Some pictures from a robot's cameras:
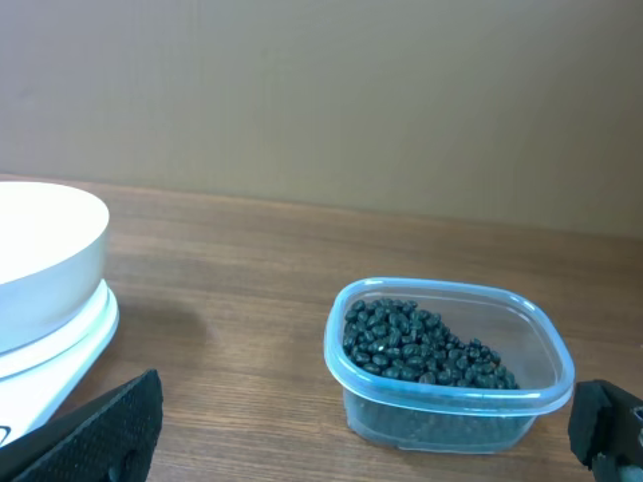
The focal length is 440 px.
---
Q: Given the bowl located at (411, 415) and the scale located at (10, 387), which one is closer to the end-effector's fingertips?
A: The bowl.
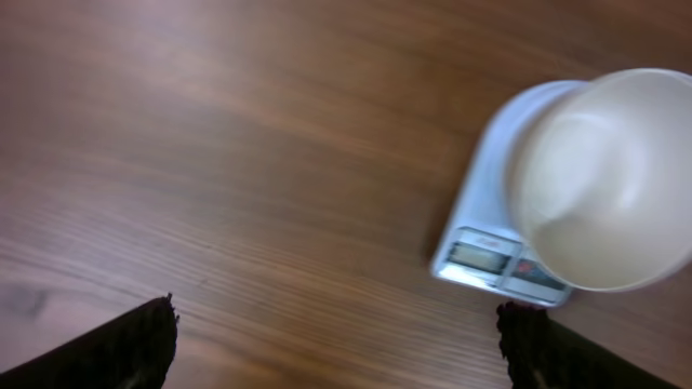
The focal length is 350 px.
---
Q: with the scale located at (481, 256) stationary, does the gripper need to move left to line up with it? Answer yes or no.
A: No.
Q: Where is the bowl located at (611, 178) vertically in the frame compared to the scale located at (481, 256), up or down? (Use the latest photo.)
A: Up.
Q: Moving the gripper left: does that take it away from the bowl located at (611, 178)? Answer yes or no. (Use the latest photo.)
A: Yes.
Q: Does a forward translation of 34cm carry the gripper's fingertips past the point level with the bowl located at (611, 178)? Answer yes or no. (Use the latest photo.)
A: Yes.
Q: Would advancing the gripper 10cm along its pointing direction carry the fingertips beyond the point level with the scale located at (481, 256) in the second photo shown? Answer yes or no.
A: No.
